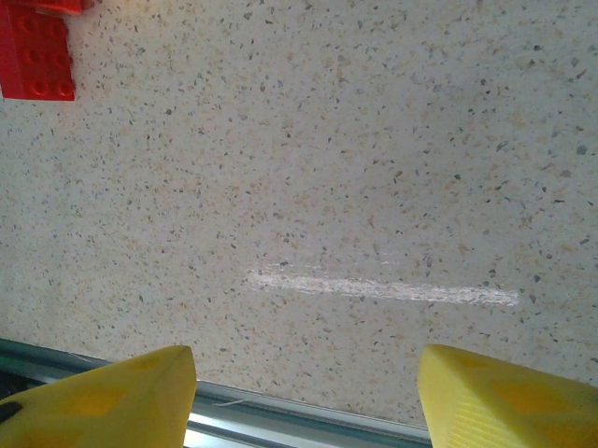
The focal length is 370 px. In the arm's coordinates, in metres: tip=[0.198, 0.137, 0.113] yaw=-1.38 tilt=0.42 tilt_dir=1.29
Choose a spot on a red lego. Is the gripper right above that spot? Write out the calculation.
Red lego: pixel (34, 50)
Going straight down, the gripper lands at: (380, 243)
Gap right in the picture ≈ -0.197 m
Gap up in the picture ≈ 0.103 m
Picture right, in the arm's axes = (cos(yaw), sin(yaw)) = (cos(-1.38), sin(-1.38)) = (0.190, -0.982)
Picture up, in the arm's axes = (-sin(yaw), cos(yaw)) = (0.982, 0.190)
Move = gap right · picture right + gap up · picture up = -0.197 · (0.190, -0.982) + 0.103 · (0.982, 0.190) = (0.064, 0.213) m
New position = tip + move = (0.198, 0.137) + (0.064, 0.213) = (0.262, 0.350) m
Length of the move = √(0.064² + 0.213²) = 0.222 m
Lined up (within 0.02 m)? 0.222 ≥ 0.02, so no
